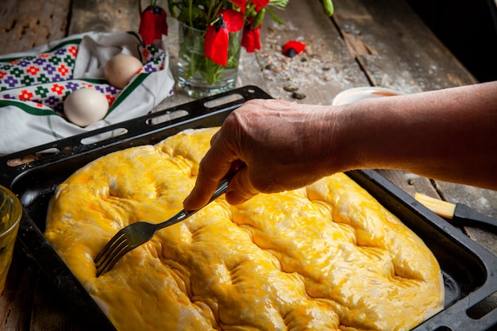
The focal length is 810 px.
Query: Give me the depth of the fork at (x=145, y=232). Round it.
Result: about 72 cm
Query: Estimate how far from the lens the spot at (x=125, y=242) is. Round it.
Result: about 71 cm
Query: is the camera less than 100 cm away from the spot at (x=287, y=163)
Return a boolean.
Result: true
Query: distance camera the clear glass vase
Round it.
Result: about 101 cm
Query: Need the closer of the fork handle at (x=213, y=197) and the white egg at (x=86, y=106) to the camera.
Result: the fork handle
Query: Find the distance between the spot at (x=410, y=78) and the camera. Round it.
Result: about 118 cm
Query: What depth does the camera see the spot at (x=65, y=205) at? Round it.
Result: about 77 cm
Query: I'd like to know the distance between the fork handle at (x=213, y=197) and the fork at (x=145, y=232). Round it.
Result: about 7 cm
